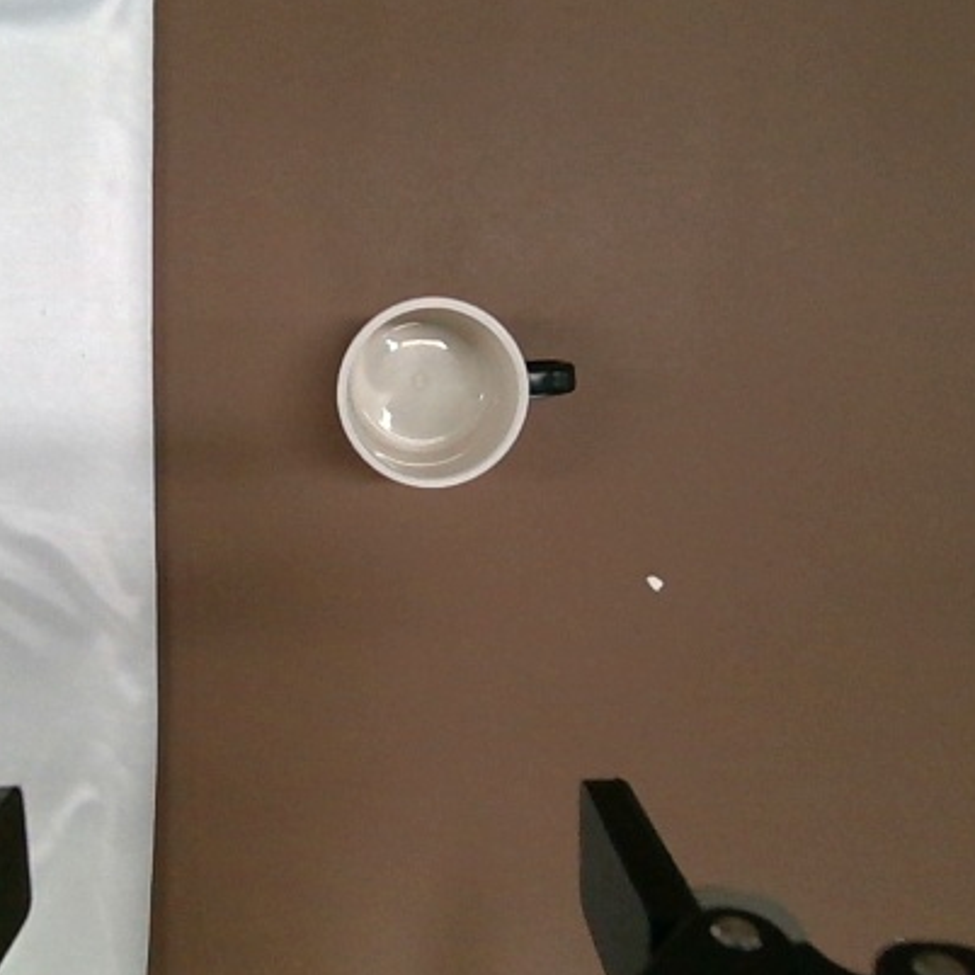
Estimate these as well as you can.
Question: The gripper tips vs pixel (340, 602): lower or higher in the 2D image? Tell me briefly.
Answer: The gripper tips are lower in the 2D image.

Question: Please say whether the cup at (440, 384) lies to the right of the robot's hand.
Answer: yes

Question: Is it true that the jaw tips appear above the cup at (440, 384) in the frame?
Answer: No.

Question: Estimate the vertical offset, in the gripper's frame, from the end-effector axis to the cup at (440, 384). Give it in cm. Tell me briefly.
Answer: You'd move 5.6 centimetres up.

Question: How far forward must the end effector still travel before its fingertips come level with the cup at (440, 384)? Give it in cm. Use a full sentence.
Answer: Along the gripper's pointing direction, the cup at (440, 384) lies ahead of the fingertips by 38.3 centimetres.

